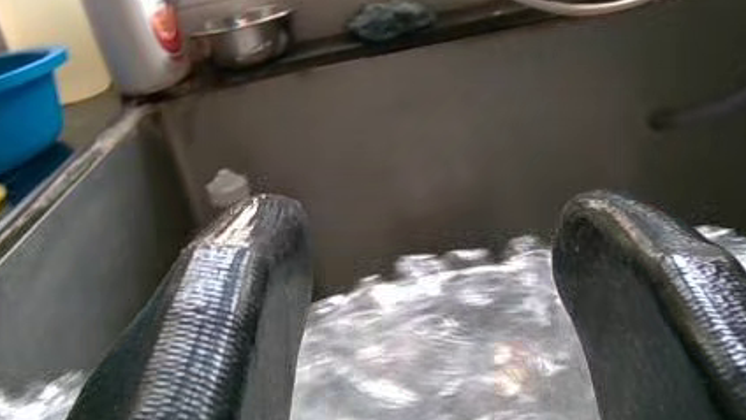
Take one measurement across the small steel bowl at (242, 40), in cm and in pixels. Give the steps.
Physical span ~ 6.5 cm
Opposite edges: (209, 50), (290, 27)
Apparent span = sqrt((290 - 209)**2 + (50 - 27)**2) = 84 px
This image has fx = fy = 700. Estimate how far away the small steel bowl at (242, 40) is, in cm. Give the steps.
Depth = focal length * physical span / apparent span = 700 * 6.5 / 84 = 54.2 cm
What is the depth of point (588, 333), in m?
0.102
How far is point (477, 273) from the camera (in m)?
0.133
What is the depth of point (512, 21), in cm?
51.7
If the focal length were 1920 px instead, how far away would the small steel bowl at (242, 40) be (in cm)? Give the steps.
Depth = focal length * physical span / apparent span = 1920 * 6.5 / 84 = 148.6 cm
